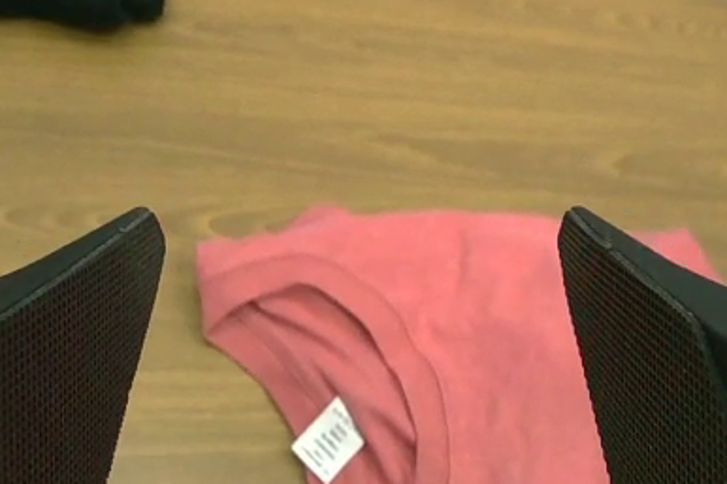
Input: How far forward of the tool tip is the coral cloth at (x=426, y=321), along the tool axis?
Output: 11.2 cm
Input: Based on this wrist cam shot, is the coral cloth at (x=426, y=321) left of where the TCP is now? (Y/N)
Output: N
